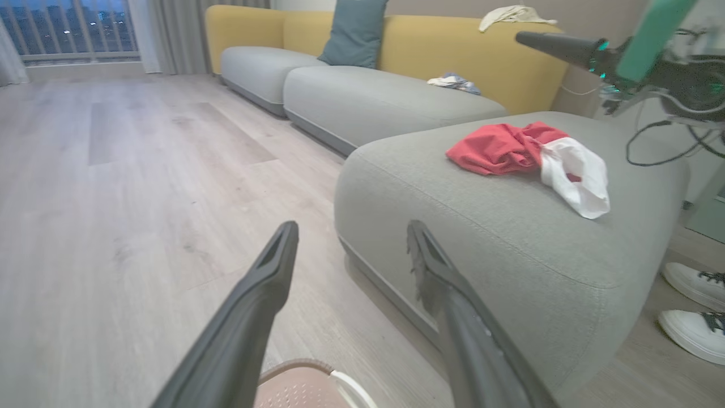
Operator: How far off is the spot at pixel (589, 85) from whoever took this picture? Report lengths in feet.
Robot: ~4.0 ft
Operator: At what distance from the camera does the spot at pixel (453, 115) appear? Report lengths in feet.
Robot: ~3.2 ft
Operator: What distance is the spot at pixel (192, 42) from the camera at? Report lengths in feet.
Robot: ~10.1 ft
Operator: Could you estimate how far the spot at pixel (157, 162) is from the camera? Report lengths in feet.
Robot: ~4.0 ft
Operator: Say whether the spot at pixel (499, 64) sits closer to the lens than the spot at pixel (286, 331) does. Write 1 for yes and 0 for no.
Robot: 0
Operator: So how far away from us is the spot at pixel (468, 114) in this picture? Report lengths in feet.
Robot: ~3.3 ft
